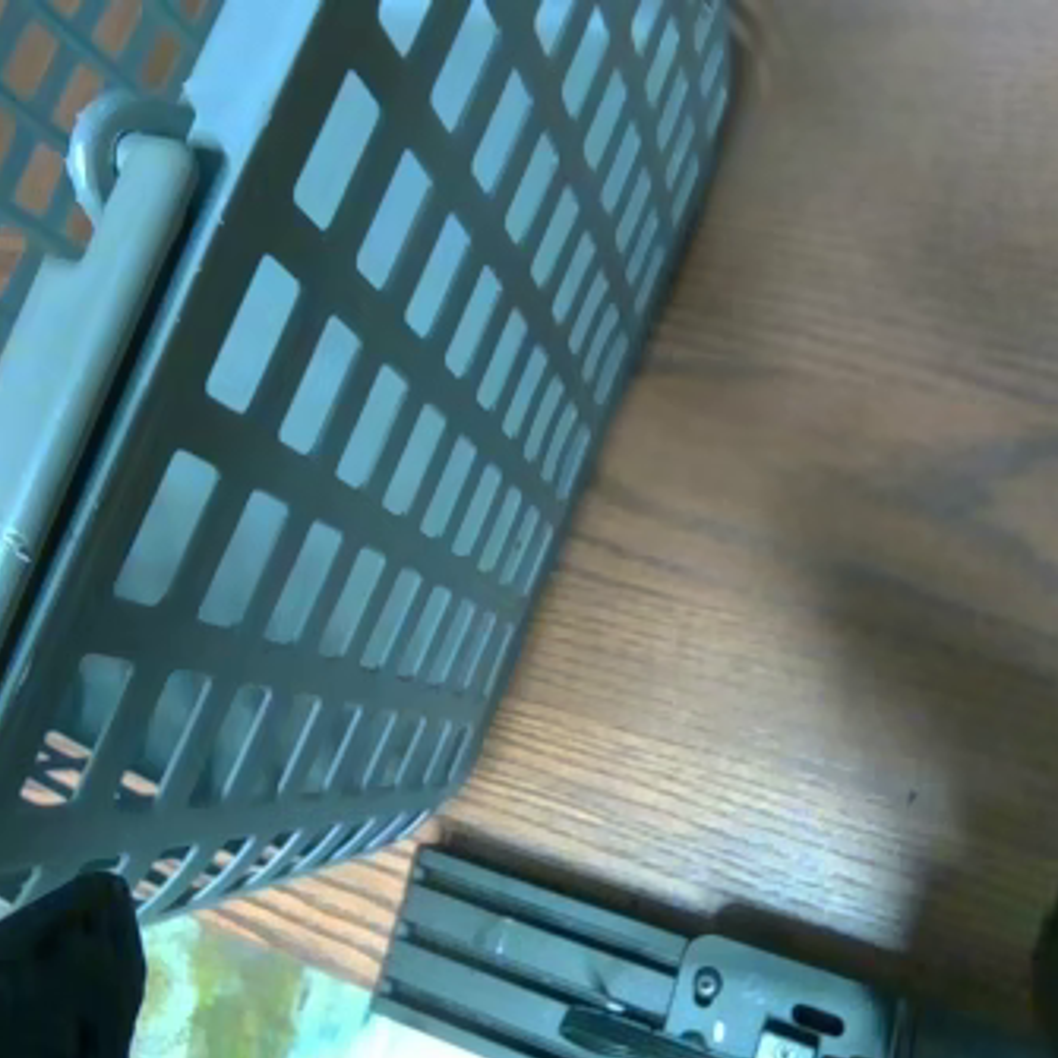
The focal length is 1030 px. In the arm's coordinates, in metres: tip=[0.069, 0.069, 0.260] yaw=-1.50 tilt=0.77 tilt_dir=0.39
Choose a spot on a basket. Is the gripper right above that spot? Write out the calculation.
Basket: pixel (352, 412)
Where the gripper would land: (804, 872)
Offset right in the picture ≈ -0.063 m
Offset up in the picture ≈ 0.087 m
Picture right, in the arm's axes = (cos(yaw), sin(yaw)) = (cos(-1.50), sin(-1.50)) = (0.071, -0.997)
Picture up, in the arm's axes = (-sin(yaw), cos(yaw)) = (0.997, 0.071)
Move = offset right * picture right + offset up * picture up = -0.063 * (0.071, -0.997) + 0.087 * (0.997, 0.071) = (0.082, 0.069) m
Goal = tip + move = (0.069, 0.069) + (0.082, 0.069) = (0.151, 0.138) m
Distance to move = sqrt(0.082^2 + 0.069^2) = 0.107 m
Lined up (within 0.02 m)? 0.107 >= 0.02, so no
